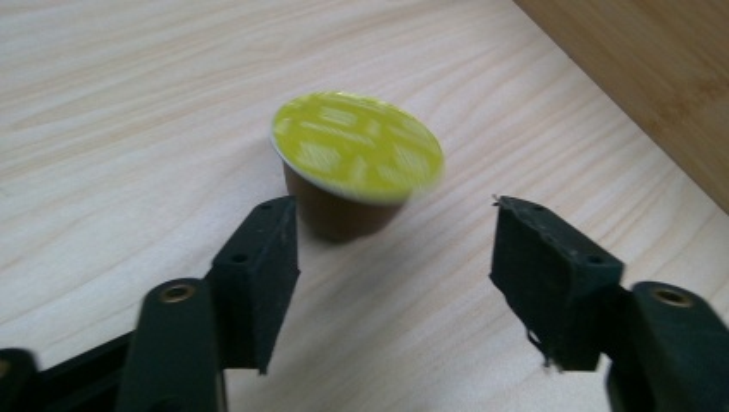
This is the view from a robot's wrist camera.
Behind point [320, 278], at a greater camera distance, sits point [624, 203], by 1.4in.
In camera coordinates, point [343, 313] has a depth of 4.9in.
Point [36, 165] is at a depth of 5.1in.
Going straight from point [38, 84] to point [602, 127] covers 9.8in.
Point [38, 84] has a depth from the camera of 5.7in.
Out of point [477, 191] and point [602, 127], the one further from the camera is point [602, 127].
